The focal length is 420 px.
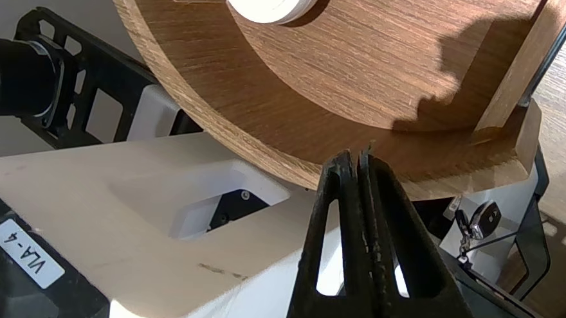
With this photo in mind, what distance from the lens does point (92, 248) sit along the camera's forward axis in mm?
195

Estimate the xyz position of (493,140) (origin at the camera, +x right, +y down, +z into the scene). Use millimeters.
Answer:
(127, -11, 243)

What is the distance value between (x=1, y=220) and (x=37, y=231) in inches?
0.63

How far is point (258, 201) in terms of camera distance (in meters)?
0.401

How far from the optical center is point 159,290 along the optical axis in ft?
0.622

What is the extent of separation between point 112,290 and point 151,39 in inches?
7.84

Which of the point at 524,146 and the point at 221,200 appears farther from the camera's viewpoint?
the point at 221,200

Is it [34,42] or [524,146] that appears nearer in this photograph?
[524,146]

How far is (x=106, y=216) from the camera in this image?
22.1 centimetres

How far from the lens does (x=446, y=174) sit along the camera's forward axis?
23.5 centimetres

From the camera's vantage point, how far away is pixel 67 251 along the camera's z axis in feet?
0.615

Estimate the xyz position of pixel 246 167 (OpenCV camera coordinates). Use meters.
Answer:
(-0.031, 0.009, 0.374)

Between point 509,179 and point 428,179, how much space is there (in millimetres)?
43

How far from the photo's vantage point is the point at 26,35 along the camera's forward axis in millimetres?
520

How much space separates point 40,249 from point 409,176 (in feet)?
0.635

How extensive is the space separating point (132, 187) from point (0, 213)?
83 millimetres

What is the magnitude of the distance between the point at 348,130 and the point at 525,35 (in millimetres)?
140

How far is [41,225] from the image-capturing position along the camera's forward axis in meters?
0.195

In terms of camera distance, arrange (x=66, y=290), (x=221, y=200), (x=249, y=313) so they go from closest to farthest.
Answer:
1. (x=66, y=290)
2. (x=249, y=313)
3. (x=221, y=200)

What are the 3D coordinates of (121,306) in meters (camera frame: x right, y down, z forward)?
(-0.066, 0.061, 0.173)

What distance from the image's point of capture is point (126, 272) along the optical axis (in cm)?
19.0

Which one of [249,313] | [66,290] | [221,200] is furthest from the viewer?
[221,200]
